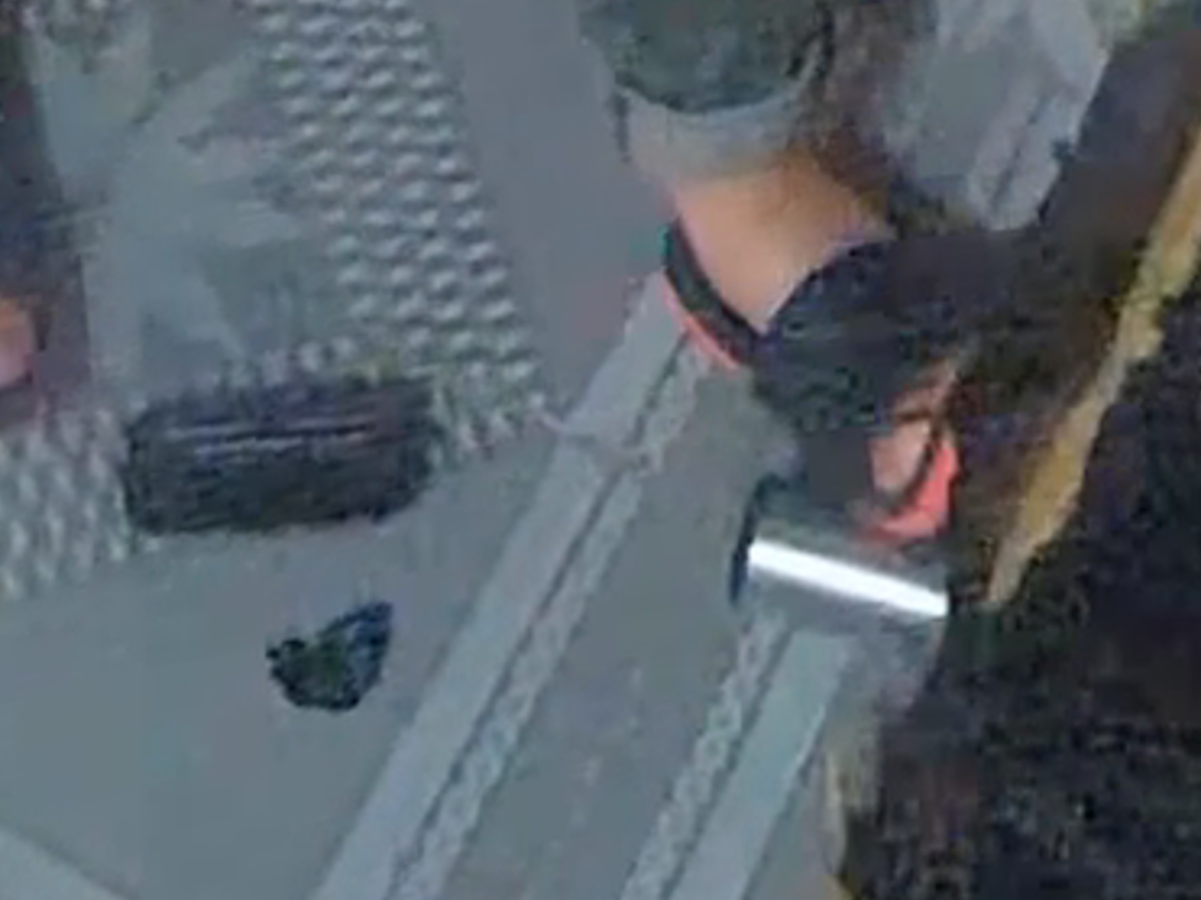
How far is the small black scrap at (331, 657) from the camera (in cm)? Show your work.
Edge pixels: (270, 680), (395, 624)
True size ≈ 5.2 cm
Size in pixels = √((395 - 270)² + (680 - 624)²) = 137 px
Focal length ≈ 2290 px
Depth = focal length × true size / size in pixels = 2290 × 5.2 / 137 = 86.9 cm
